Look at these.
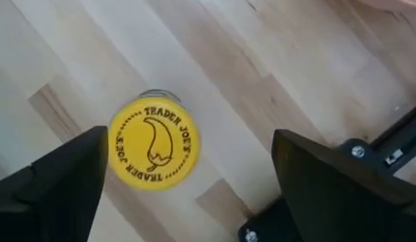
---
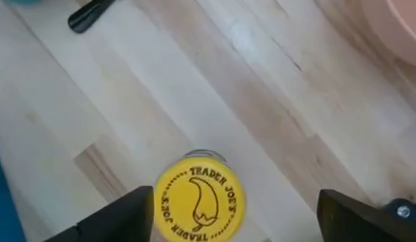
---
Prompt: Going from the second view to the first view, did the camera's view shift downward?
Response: yes

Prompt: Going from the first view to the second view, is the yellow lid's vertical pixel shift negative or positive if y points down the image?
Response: positive

